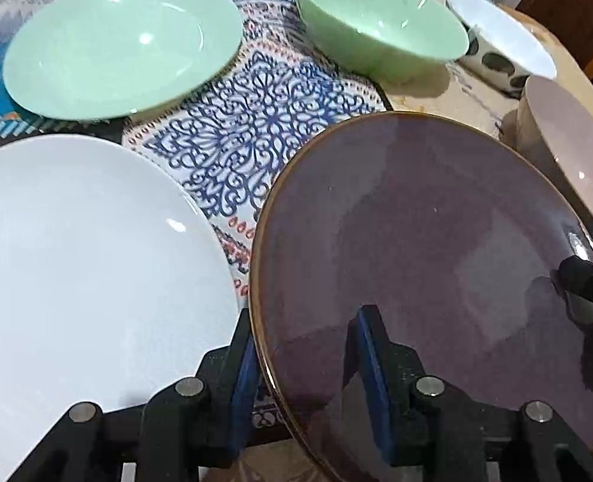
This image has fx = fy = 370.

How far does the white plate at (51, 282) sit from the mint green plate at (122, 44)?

Approx. 17.9 centimetres.

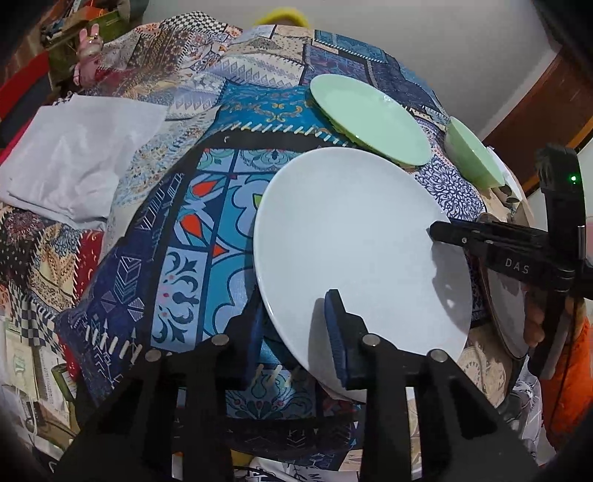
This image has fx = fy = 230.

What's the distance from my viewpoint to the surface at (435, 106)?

Approx. 47.6 centimetres.

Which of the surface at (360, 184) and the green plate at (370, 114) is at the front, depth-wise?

The surface at (360, 184).

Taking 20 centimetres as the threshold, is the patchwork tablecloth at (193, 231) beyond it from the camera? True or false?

False.

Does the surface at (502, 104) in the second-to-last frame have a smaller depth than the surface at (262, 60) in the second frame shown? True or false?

True.

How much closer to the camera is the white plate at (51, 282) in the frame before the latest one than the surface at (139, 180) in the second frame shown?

5.3 centimetres.

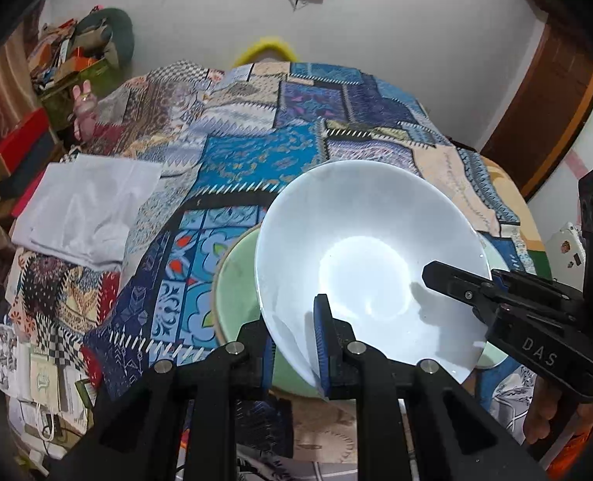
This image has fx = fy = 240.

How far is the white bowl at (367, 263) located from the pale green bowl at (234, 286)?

Approx. 8.9 centimetres.

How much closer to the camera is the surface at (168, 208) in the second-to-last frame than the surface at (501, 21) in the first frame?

17.6 centimetres.

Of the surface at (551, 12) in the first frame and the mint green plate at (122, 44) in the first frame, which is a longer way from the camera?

The surface at (551, 12) in the first frame.

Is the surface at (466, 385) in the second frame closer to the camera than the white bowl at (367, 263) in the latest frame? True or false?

True.

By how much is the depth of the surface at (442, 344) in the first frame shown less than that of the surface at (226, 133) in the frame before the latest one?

5.1 centimetres.

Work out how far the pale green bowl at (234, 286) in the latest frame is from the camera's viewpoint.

Approx. 15.5 centimetres.

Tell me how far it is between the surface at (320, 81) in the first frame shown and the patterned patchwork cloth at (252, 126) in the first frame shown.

Approx. 5.8 centimetres.

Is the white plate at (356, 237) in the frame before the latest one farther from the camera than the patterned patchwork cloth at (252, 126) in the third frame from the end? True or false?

False.

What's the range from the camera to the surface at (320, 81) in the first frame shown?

Approx. 21.3 centimetres.

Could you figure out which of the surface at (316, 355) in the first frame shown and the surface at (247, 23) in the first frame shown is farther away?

The surface at (247, 23) in the first frame shown.

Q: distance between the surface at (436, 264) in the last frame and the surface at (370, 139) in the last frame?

Approx. 31.9 centimetres.

